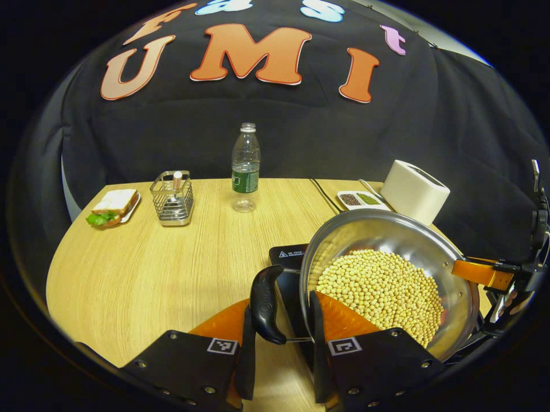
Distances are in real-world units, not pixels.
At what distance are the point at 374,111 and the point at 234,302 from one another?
2.631 feet

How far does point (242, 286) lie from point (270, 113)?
56.0cm

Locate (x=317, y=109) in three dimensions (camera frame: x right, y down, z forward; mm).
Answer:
(141, -376, 530)

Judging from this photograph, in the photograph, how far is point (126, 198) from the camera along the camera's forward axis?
1.172 feet

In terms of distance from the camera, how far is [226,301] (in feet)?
0.777

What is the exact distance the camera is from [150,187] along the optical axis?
31.2cm

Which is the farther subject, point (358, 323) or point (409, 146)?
point (409, 146)

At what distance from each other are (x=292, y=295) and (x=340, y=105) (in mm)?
660

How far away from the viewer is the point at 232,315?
0.099 m

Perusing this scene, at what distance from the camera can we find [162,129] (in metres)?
0.497

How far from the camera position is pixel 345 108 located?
53.7 cm

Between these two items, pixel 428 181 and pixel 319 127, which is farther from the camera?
pixel 319 127

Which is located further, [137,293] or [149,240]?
[149,240]

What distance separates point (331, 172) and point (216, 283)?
2.079 feet

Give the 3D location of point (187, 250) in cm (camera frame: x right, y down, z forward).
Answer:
(-17.0, 9.7, 31.4)

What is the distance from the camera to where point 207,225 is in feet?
1.265

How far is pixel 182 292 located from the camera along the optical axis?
23.5cm
